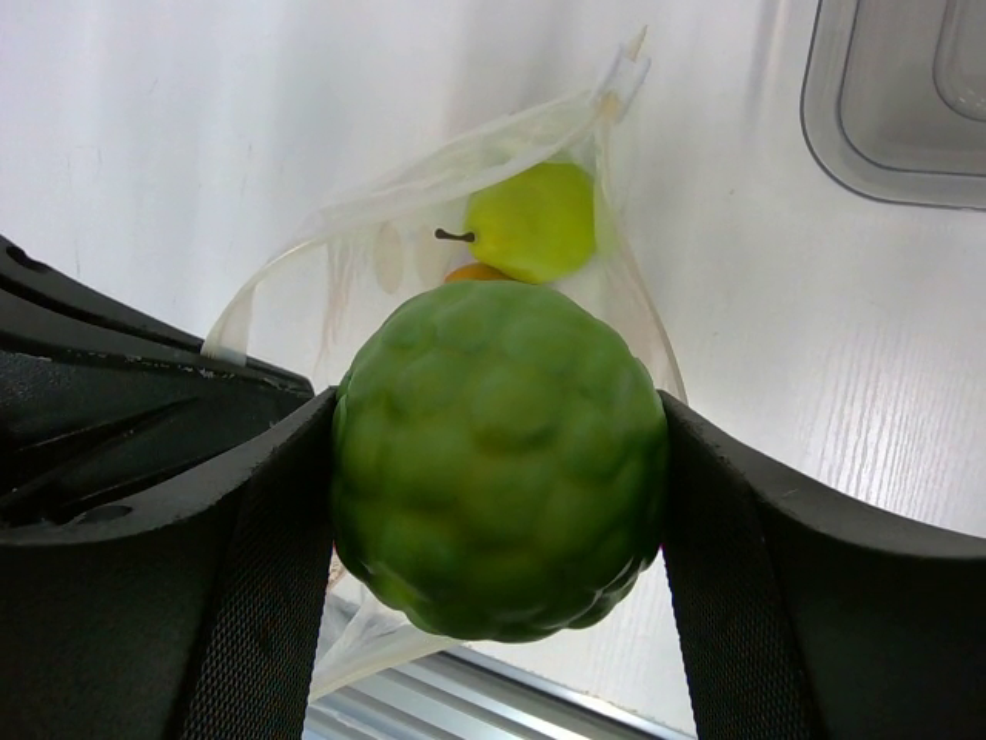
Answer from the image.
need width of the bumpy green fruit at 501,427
Roughly 70 mm.
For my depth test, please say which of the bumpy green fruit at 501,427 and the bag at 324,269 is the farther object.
The farther one is the bag.
